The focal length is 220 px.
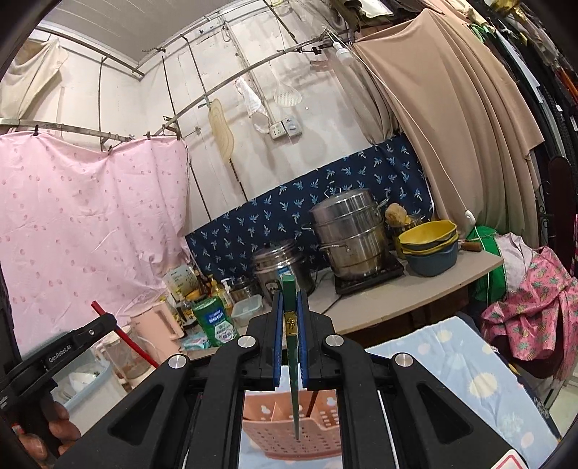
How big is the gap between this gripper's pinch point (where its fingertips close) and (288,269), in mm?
836

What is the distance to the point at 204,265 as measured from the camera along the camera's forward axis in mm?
1362

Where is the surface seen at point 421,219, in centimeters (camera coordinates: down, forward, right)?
(-10.9, 92.4, 61.8)

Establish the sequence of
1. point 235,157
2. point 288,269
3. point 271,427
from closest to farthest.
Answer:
point 271,427
point 288,269
point 235,157

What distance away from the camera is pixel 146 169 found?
1040mm

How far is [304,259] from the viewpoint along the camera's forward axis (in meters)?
1.026

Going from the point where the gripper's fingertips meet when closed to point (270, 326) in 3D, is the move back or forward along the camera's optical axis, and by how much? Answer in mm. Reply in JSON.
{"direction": "back", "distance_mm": 40}

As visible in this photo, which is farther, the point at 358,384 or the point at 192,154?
the point at 192,154

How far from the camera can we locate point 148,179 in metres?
1.049

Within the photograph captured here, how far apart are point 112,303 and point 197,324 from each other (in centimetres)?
41.9

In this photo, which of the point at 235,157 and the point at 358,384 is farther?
the point at 235,157

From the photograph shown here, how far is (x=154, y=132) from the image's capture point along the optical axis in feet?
3.720

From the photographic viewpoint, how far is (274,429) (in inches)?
9.65

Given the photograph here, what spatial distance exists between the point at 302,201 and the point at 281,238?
0.767 feet

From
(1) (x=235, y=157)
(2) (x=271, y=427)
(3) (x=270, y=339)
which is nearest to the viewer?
(3) (x=270, y=339)

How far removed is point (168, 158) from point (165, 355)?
1.122 m

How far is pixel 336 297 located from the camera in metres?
0.870

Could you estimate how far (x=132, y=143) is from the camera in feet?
3.171

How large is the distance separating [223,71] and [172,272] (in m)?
1.391

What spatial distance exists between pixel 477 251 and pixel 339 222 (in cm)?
57.5

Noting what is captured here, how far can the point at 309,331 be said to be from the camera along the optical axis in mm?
85

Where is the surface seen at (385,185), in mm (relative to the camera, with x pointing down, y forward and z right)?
(-293, 1062, 490)

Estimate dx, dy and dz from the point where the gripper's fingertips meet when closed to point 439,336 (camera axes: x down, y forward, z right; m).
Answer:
(0.196, 0.300, 0.368)

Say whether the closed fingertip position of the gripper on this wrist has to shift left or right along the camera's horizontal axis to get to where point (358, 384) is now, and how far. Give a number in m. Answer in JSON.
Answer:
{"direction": "right", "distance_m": 0.019}

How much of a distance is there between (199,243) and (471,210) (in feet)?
5.219

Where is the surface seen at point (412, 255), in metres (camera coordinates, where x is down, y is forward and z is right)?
(0.044, 0.693, 0.422)

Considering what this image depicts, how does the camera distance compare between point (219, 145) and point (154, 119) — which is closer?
point (219, 145)
